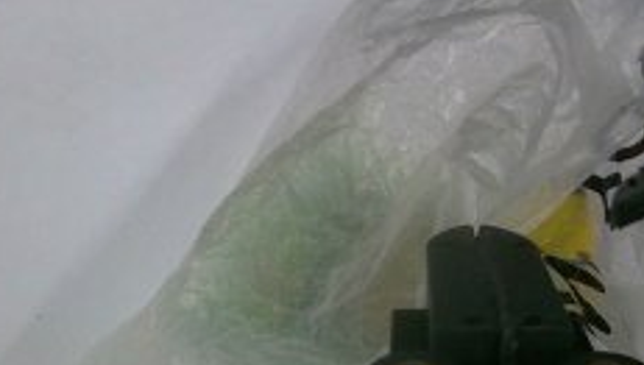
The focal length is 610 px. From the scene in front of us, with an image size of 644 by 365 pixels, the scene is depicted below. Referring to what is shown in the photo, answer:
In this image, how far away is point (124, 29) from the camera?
345 millimetres

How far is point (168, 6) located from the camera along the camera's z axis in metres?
0.359

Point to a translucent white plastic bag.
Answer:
[411,115]

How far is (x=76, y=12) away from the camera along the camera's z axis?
347mm

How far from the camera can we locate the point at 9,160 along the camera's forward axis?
29.0 centimetres

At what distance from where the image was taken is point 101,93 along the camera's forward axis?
317mm

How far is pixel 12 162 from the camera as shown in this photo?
11.37 inches

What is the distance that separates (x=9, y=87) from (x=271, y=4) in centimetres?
14.4

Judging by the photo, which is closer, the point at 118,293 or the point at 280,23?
the point at 118,293

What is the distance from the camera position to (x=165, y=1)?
36.2 centimetres

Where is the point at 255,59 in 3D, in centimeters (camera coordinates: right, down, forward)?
(-3.4, -6.5, 34.5)

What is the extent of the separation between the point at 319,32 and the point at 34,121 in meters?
0.155

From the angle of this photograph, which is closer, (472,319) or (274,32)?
(472,319)

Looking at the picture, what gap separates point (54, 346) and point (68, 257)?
0.038 metres

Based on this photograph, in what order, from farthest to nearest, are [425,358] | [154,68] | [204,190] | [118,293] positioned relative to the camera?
[154,68] → [204,190] → [118,293] → [425,358]

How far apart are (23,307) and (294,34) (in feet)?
0.654

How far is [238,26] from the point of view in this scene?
1.174 ft

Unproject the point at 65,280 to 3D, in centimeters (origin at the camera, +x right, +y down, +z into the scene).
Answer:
(-10.2, 4.0, 25.9)
